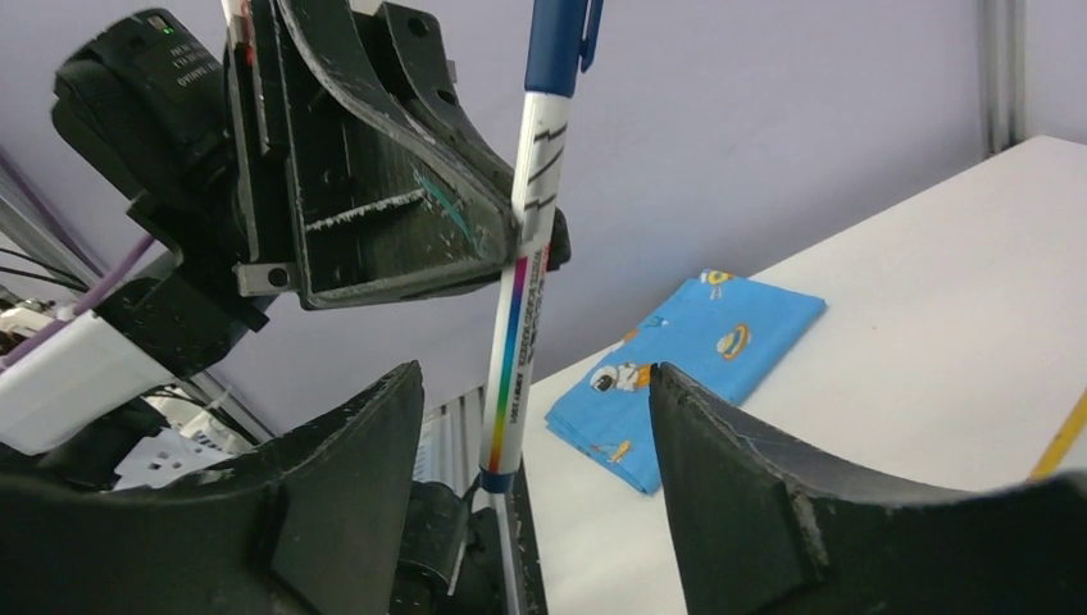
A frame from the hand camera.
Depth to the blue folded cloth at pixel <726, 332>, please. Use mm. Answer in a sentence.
From where the picture was taken, the blue folded cloth at pixel <726, 332> is about 610 mm away.
